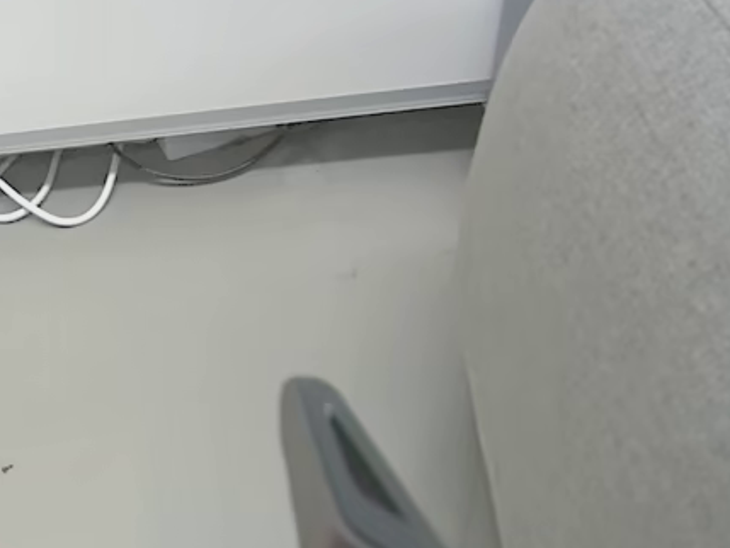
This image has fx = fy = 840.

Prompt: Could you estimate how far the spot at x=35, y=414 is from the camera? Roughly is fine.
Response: 566 mm or so.

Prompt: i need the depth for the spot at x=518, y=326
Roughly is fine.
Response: About 371 mm.

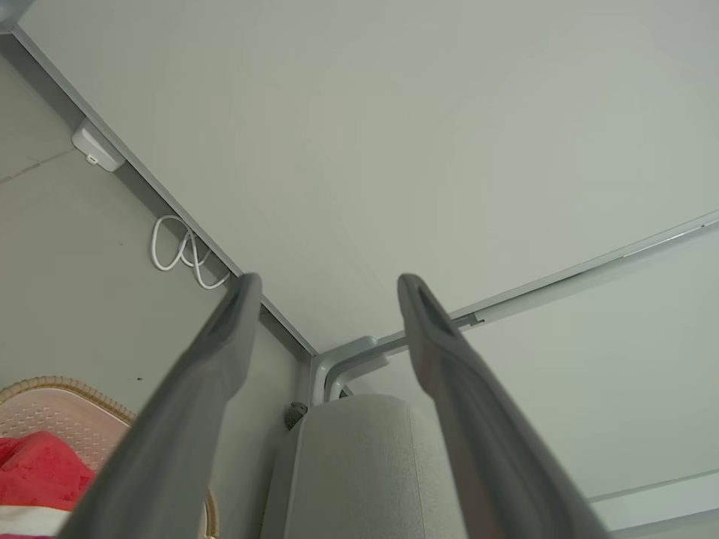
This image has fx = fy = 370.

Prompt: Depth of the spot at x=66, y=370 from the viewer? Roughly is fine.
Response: It's 488 mm away.

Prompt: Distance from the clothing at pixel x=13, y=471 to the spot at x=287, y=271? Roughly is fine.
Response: Straight line: 577 mm.

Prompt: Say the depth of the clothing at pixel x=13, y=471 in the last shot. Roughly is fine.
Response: Close to 300 mm.

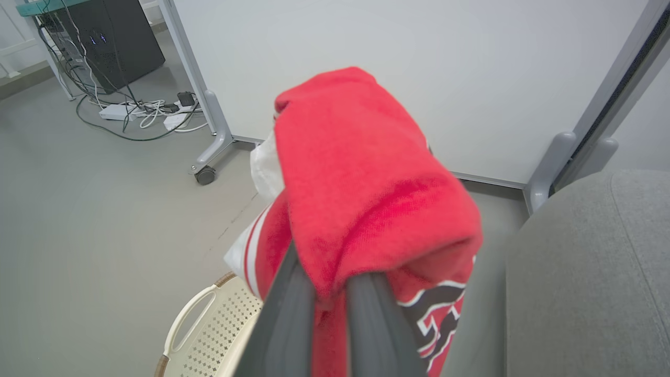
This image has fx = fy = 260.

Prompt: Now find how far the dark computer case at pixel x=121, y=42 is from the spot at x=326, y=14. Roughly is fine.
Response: Around 1646 mm.

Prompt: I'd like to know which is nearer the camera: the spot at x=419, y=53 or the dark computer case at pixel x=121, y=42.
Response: It looks like the spot at x=419, y=53 is nearer.

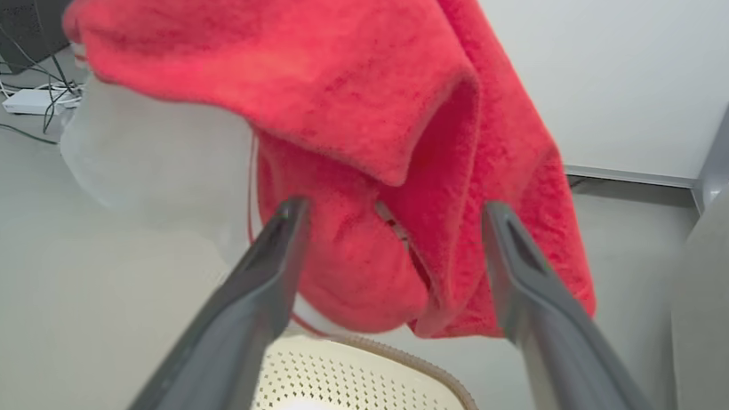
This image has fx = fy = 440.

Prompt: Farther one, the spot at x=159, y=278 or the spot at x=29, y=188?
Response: Probably the spot at x=29, y=188.

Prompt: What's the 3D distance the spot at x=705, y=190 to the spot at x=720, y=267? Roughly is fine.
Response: It's about 370 mm.

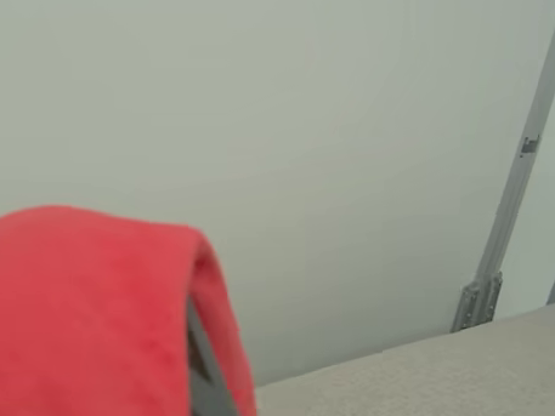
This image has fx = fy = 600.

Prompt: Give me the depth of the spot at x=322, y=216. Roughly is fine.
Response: Approximately 915 mm.

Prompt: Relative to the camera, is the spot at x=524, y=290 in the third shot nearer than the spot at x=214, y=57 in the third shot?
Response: yep

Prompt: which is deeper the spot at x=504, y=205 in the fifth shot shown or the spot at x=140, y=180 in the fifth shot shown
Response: The spot at x=504, y=205 in the fifth shot shown is the farther one.

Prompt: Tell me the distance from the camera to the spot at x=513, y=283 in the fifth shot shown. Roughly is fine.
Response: Maybe 1230 mm.

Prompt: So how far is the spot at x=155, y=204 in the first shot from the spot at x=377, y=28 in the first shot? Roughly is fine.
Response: Somewhere around 234 mm.

